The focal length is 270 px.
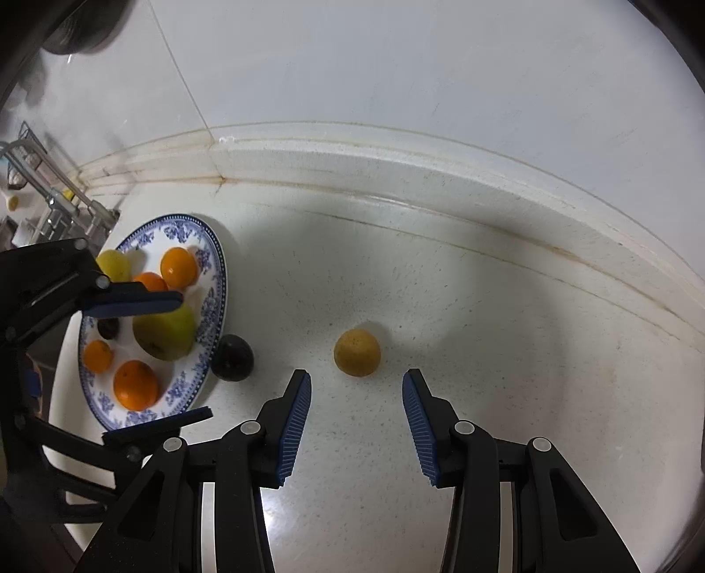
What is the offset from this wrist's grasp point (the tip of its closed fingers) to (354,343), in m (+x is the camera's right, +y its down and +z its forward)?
(-0.002, -0.014, 0.024)

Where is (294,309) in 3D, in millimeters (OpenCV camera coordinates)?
(-44, 4, 188)

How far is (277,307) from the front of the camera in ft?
0.62

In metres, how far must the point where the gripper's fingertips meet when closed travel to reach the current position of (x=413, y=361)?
0.05

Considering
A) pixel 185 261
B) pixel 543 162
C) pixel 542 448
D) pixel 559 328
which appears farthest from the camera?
pixel 185 261

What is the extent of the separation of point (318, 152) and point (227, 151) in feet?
0.33

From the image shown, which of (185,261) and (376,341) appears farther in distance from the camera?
(185,261)

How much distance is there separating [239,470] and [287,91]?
22.3 cm

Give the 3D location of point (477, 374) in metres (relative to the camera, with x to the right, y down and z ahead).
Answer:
(0.079, 0.047, 0.161)

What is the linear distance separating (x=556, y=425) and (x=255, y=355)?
22.2 cm

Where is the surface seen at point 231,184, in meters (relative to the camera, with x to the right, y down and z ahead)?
(-0.133, -0.127, 0.247)

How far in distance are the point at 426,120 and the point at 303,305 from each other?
0.16 metres

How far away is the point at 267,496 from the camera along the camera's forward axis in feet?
0.46

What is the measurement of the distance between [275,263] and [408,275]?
0.10m

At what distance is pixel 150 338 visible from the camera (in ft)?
0.48

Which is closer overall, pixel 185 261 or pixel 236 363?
pixel 236 363

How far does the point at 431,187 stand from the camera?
18.9 cm

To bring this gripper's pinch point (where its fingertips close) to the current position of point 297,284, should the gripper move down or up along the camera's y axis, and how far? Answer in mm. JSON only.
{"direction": "up", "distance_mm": 50}

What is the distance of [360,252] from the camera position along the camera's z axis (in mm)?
201

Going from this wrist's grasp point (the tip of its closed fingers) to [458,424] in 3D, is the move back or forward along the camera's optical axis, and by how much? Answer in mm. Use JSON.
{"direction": "back", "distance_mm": 51}

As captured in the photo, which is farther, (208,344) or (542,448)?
(208,344)

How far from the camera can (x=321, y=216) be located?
0.712 feet

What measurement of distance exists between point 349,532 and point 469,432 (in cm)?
12.6

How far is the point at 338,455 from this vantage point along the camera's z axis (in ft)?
0.49

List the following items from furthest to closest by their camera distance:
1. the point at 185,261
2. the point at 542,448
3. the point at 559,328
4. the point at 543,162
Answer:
the point at 185,261
the point at 559,328
the point at 543,162
the point at 542,448

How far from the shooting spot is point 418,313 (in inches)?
7.10

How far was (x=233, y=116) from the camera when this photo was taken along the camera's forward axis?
0.594 ft
